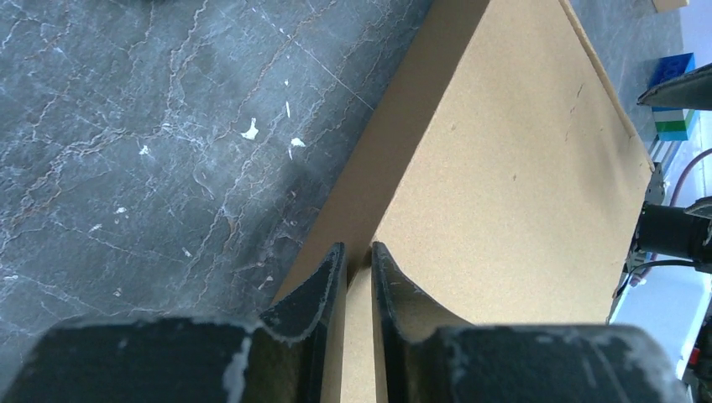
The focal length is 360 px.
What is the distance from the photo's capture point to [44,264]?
5.32 inches

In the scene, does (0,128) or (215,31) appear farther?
(215,31)

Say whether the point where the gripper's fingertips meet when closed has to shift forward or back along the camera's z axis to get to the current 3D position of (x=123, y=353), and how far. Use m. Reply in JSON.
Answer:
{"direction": "back", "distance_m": 0.118}

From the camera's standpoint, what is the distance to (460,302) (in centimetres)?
18.4

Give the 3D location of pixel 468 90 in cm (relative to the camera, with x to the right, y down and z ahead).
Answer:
(5.2, -5.5, 17.6)

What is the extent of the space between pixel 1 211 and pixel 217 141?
79 millimetres

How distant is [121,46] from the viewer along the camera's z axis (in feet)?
0.461

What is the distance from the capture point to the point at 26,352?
13.5 cm

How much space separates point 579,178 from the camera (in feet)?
0.801

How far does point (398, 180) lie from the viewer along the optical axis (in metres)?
0.159

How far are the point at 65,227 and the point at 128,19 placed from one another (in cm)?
8.4

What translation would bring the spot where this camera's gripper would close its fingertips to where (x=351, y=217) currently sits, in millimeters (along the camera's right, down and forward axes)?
(-3, -12, 24)

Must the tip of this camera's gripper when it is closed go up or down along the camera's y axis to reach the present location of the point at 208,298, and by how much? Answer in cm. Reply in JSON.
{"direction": "down", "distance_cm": 2.7}

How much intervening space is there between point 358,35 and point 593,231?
21.5 cm

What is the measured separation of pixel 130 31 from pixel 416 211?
0.451 ft

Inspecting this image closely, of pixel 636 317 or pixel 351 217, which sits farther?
pixel 636 317

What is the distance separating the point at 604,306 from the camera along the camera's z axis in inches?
11.31

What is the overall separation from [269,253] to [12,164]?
105 millimetres

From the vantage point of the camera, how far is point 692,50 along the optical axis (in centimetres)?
55.4

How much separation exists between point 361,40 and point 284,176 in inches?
3.51

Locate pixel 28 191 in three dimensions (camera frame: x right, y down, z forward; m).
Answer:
(-0.120, -0.004, 0.130)

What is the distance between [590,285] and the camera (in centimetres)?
27.0

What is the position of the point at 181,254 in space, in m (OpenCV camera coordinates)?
(-0.081, 0.024, 0.163)

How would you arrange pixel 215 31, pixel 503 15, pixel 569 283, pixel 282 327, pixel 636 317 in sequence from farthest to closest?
pixel 636 317, pixel 569 283, pixel 503 15, pixel 215 31, pixel 282 327

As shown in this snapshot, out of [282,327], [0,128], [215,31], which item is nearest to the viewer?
[282,327]

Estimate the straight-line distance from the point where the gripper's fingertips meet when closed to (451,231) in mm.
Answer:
53

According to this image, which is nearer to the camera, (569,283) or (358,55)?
(358,55)
